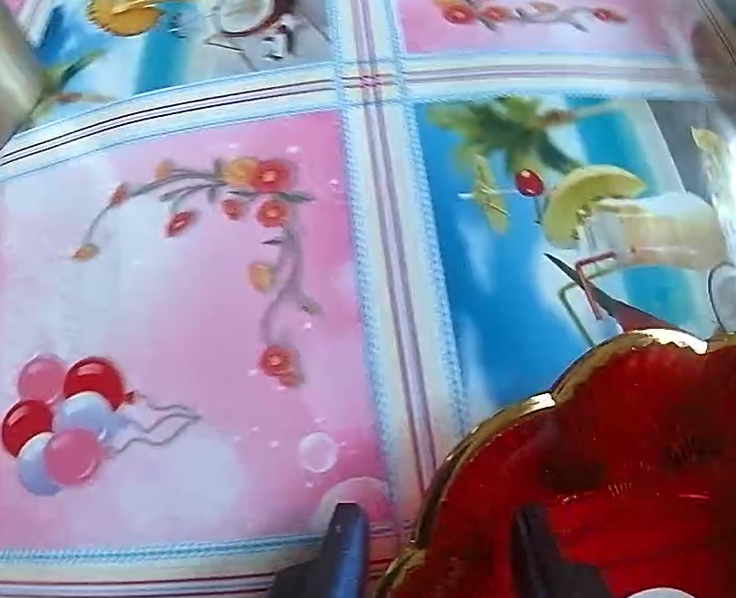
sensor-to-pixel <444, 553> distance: 0.104 m.
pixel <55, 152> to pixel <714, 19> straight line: 0.269 m.
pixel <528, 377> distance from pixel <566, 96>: 0.098 m.
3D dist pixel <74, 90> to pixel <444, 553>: 0.200 m.
